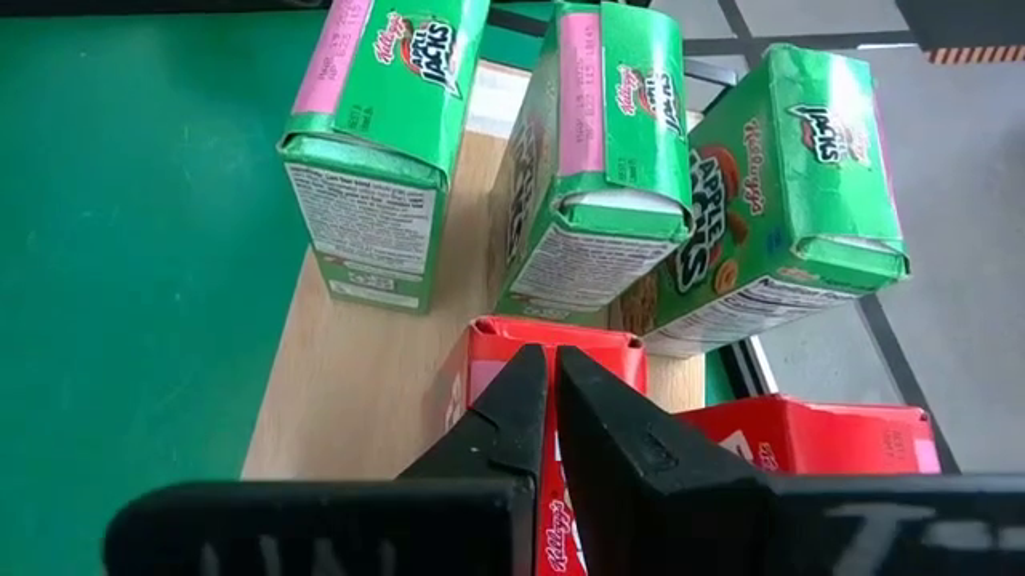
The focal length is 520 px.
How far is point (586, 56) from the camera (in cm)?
14.2
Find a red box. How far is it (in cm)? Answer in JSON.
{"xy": [795, 437], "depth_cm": 12.1}
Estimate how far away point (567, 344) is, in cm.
11.3
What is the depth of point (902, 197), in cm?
165.4
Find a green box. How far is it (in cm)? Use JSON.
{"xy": [791, 250], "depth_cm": 13.8}
